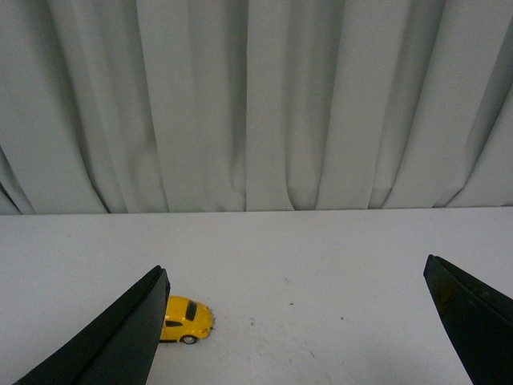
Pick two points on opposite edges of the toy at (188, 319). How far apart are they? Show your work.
Actual size ≈ 4.6 cm
Edge pixels: (184, 342), (193, 301)
Apparent size = √((193 - 184)² + (342 - 301)²) = 42 px
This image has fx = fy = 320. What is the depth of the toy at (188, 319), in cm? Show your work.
Distance = focal length · actual size / apparent size = 320 · 4.6 / 42 = 35.0 cm
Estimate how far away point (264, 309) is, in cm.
40.8
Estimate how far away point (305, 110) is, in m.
0.437
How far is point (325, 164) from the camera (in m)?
0.481
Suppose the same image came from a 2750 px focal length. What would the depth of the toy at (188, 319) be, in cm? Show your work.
Distance = focal length · actual size / apparent size = 2750 · 4.6 / 42 = 301.2 cm
